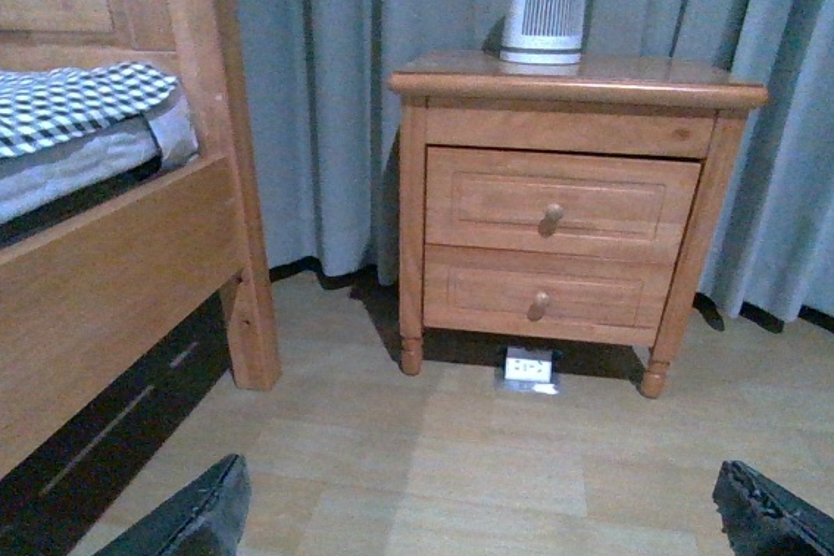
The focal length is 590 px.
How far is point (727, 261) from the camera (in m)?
1.185
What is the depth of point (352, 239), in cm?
121.2
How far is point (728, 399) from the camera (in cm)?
99.2
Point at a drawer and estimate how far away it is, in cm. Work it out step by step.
Position in the image: (540, 202)
Endpoints: (427, 196), (687, 213)
Apparent span = √((687 − 427)² + (213 − 196)²) = 261 px
True span ≈ 37.2 cm
Depth = focal length × true span ÷ apparent span = 590 × 37.2 ÷ 261 = 84.1 cm
